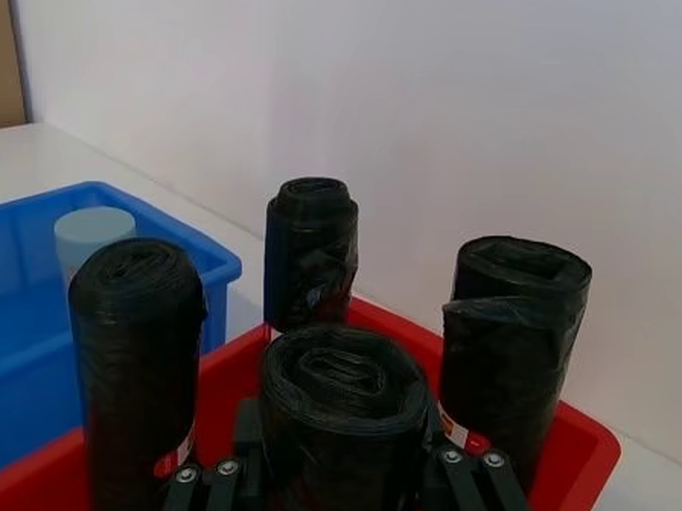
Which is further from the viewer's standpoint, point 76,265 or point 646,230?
point 76,265

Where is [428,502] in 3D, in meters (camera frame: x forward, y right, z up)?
(0.137, 0.020, -0.055)

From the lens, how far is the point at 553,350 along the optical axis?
210 mm

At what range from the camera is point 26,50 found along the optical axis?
2.380 ft

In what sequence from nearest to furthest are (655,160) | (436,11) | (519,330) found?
1. (519,330)
2. (655,160)
3. (436,11)

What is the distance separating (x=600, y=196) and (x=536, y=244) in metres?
0.14

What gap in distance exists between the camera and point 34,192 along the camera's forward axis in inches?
23.16

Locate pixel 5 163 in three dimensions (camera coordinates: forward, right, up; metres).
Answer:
(0.642, -0.370, 0.102)

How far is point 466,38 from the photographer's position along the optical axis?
0.36 m

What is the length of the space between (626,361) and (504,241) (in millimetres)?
187

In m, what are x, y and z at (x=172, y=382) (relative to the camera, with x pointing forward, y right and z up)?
(0.197, -0.055, -0.042)

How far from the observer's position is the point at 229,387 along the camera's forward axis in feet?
1.00

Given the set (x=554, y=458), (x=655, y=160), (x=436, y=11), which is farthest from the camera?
(x=436, y=11)

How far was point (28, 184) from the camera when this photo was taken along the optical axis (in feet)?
1.98

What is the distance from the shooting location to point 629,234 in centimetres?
33.8

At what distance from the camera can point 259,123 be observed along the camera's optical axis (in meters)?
0.50

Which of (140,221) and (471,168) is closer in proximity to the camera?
(471,168)

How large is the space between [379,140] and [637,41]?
177 mm

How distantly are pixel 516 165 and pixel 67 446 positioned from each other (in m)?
0.28

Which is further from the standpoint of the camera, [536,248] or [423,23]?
[423,23]

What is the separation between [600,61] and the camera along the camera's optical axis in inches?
12.43

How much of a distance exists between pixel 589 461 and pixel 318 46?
0.32m

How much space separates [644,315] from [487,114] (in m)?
0.15
